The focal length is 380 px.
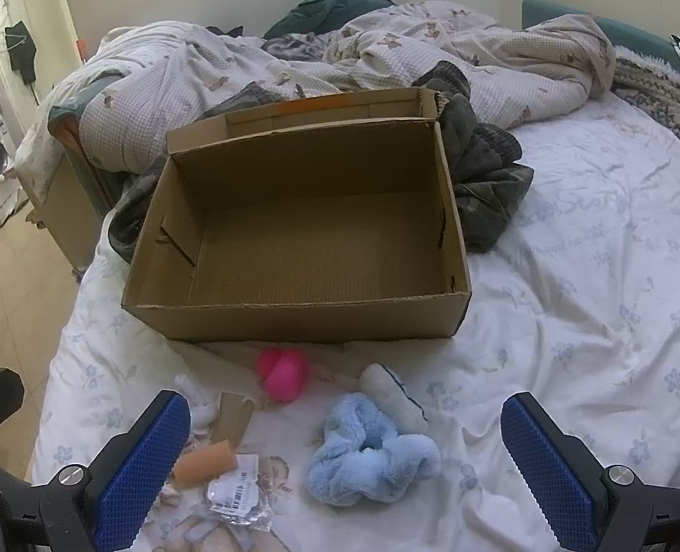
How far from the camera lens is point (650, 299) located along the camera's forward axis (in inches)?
11.73

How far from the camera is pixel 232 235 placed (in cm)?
43.0

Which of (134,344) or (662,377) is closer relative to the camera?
(662,377)

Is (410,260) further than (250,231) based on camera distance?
No

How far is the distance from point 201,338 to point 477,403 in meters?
0.255

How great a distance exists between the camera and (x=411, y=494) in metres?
0.232

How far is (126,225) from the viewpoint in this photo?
1.456 feet

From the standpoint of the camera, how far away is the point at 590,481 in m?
0.059

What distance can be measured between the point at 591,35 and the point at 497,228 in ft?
2.414

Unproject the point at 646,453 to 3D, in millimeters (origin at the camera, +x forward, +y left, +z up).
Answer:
(201, -244, -139)

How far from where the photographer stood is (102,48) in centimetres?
98.8

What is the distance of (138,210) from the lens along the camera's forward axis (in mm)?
449

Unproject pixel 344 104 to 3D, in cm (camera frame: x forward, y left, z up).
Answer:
(49.4, -0.5, 24.1)

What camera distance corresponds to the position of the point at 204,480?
0.243 m

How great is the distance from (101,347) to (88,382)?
0.045m

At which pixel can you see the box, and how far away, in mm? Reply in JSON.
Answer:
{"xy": [301, 318], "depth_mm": 283}

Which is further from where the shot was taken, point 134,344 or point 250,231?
point 250,231

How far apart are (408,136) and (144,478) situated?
0.348 m
